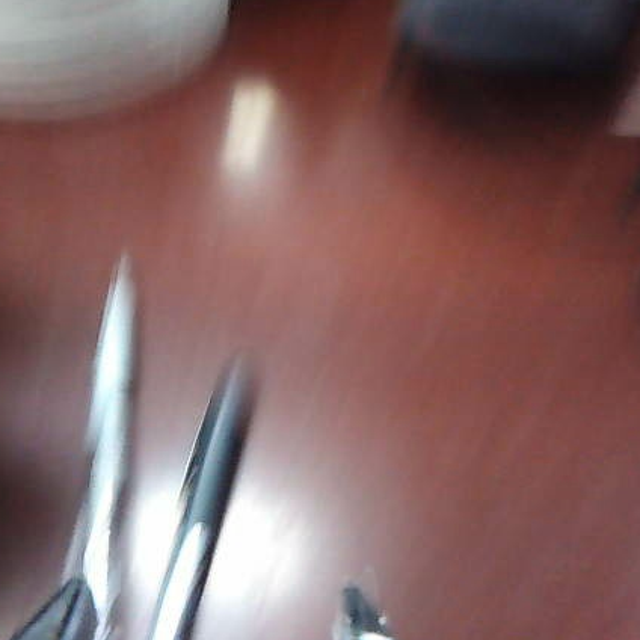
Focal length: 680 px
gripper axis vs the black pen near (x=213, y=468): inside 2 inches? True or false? False
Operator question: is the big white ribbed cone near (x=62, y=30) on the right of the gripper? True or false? False
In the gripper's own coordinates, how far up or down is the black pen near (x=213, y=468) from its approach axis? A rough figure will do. Shift 7 centimeters down.
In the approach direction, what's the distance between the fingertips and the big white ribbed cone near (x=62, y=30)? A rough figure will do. 27 centimeters from the fingertips.
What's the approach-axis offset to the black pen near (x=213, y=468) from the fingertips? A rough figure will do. Roughly 11 centimeters ahead of the tips.
